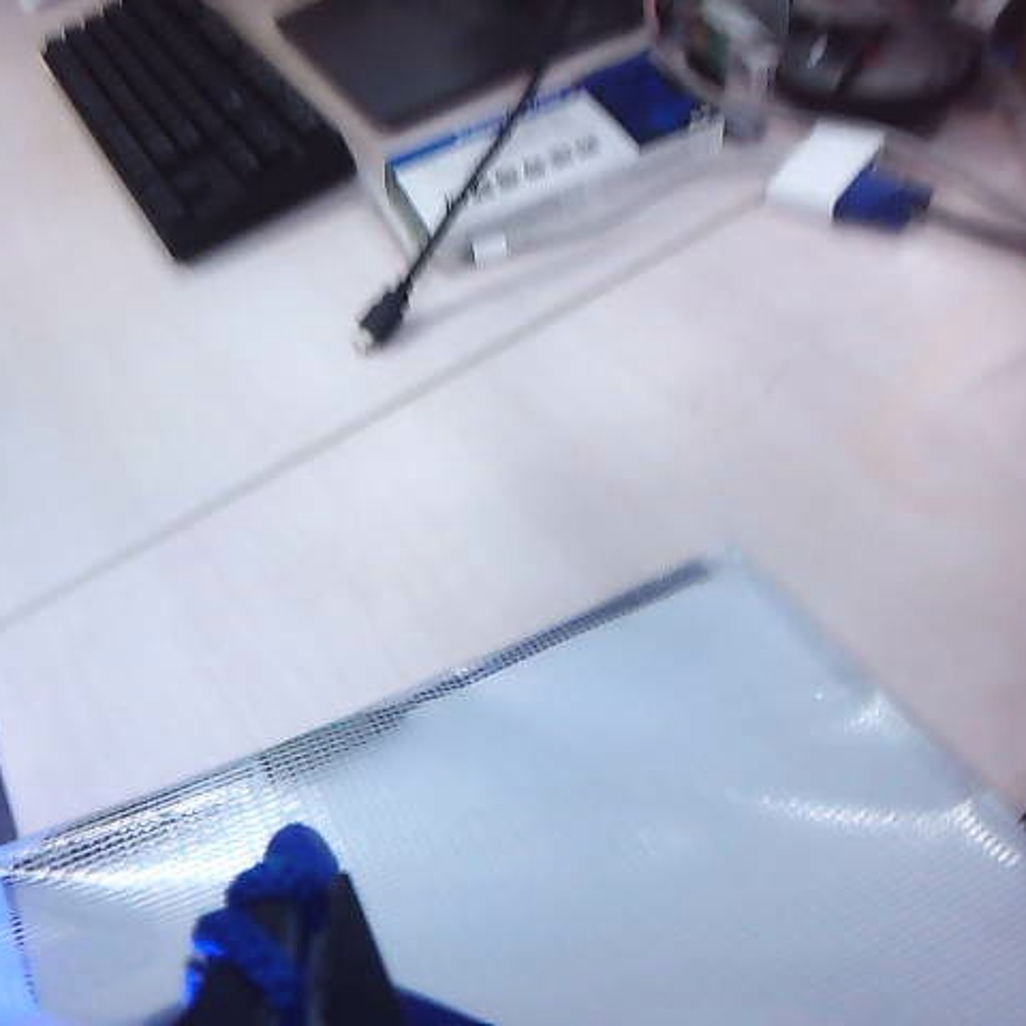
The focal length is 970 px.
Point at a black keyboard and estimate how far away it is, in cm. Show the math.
Location: (212, 140)
Edge pixels: (114, 164), (268, 63)
Span in the image = √((268 - 114)² + (164 - 63)²) = 184 px
Real span ≈ 13.4 cm
Depth = focal length × real span / span in the image = 970 × 13.4 / 184 = 70.6 cm
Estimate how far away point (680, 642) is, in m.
0.40
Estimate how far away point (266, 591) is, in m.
0.46
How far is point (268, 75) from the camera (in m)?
0.70
